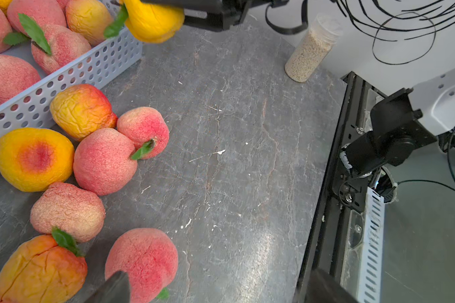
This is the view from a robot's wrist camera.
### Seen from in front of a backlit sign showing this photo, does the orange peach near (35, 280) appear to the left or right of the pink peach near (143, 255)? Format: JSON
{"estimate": "left"}

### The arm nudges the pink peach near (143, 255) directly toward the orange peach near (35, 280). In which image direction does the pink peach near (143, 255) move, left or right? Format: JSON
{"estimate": "left"}

